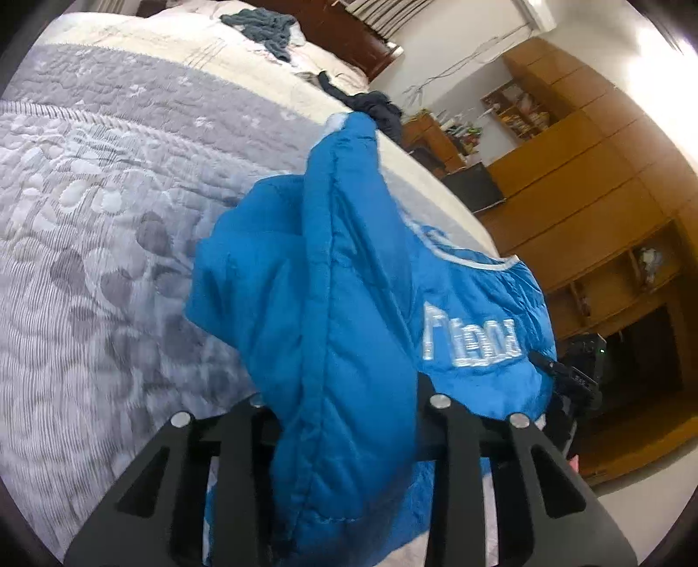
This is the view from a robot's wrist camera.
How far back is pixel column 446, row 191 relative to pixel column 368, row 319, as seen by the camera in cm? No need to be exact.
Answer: Around 59 cm, I think.
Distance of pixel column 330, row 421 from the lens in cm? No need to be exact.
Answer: About 7 cm.
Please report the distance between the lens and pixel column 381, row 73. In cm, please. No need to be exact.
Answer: Around 206 cm.
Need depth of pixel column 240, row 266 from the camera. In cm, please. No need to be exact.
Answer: The depth is 9 cm.
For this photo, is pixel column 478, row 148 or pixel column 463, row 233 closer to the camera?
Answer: Pixel column 463, row 233 is closer to the camera.
